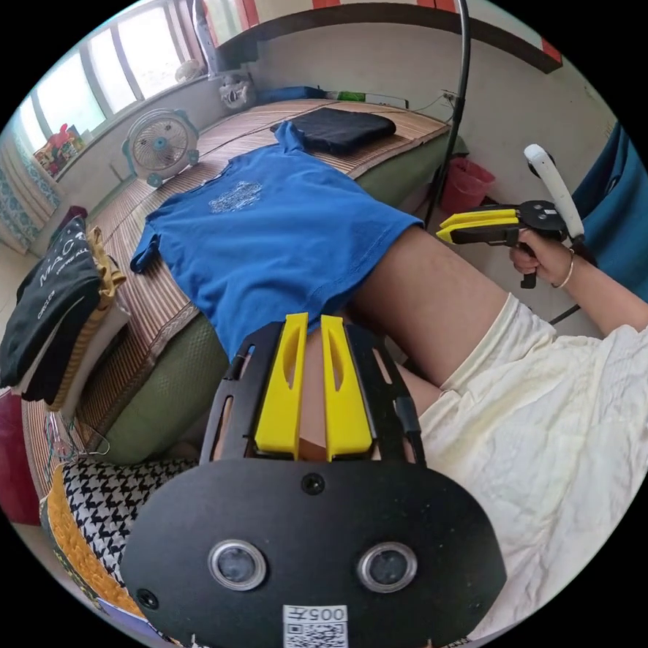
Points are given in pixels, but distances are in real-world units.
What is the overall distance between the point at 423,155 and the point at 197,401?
121.4cm

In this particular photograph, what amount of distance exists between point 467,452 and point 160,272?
0.726 meters

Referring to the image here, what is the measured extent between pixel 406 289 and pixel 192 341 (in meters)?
0.431

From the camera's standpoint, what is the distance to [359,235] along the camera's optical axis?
0.324 meters

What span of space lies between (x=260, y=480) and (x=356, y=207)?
403 millimetres

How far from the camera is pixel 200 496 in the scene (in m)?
0.038

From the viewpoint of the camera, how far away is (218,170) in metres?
0.647

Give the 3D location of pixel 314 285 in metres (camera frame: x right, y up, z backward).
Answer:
(-0.014, 0.060, -0.317)

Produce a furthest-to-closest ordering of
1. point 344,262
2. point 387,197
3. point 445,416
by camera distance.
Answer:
point 387,197 → point 344,262 → point 445,416

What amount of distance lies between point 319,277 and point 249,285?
12.3 cm

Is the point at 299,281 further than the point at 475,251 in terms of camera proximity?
No

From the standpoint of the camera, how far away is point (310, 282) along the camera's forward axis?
1.047ft

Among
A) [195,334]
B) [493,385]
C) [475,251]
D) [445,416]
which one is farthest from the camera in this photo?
[475,251]

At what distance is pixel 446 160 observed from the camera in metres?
0.580

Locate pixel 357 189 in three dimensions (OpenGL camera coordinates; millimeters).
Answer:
(89, 350, -472)

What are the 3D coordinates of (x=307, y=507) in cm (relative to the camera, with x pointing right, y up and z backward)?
(-0.4, -4.7, -4.1)

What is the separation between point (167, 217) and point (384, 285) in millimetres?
720

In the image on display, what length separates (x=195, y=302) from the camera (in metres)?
0.400

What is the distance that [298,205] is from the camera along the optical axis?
445mm

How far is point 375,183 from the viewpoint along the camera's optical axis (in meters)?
0.562

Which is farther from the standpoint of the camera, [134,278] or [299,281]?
[134,278]

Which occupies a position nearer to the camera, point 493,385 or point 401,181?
point 493,385

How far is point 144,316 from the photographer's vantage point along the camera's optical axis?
0.392 metres
